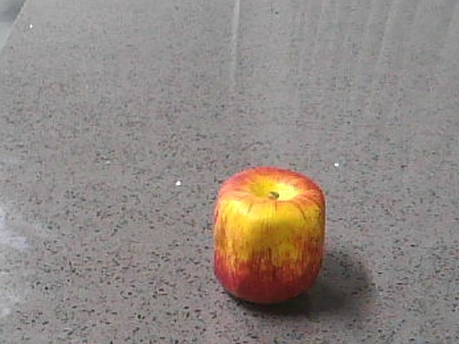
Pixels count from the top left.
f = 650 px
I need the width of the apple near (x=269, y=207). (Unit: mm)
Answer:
59 mm or so.
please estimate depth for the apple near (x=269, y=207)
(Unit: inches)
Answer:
It's 13.6 in away.
